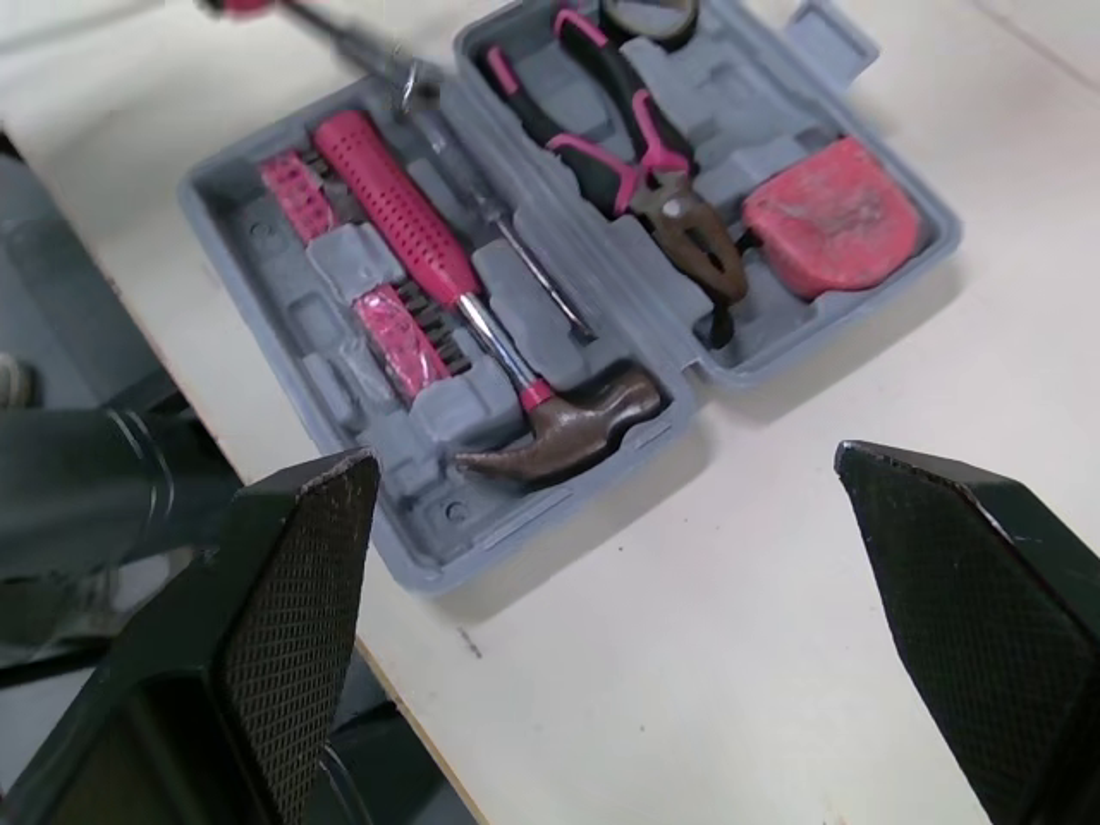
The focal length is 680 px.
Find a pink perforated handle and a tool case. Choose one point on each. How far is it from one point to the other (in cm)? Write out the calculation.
Pink perforated handle: pixel (349, 141), depth: about 27.3 cm
Tool case: pixel (753, 93), depth: about 28.7 cm
Offset across the image: about 17.1 cm
Depth offset = 28.7 - 27.3 = 1.4 cm
Total distance = sqrt(offset across the image^2 + depth offset^2) = sqrt(17.1^2 + 1.4^2) = 17.2 cm
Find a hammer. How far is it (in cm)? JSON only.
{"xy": [574, 433], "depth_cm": 23.3}
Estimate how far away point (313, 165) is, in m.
0.275
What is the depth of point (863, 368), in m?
0.253
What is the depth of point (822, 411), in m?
0.249
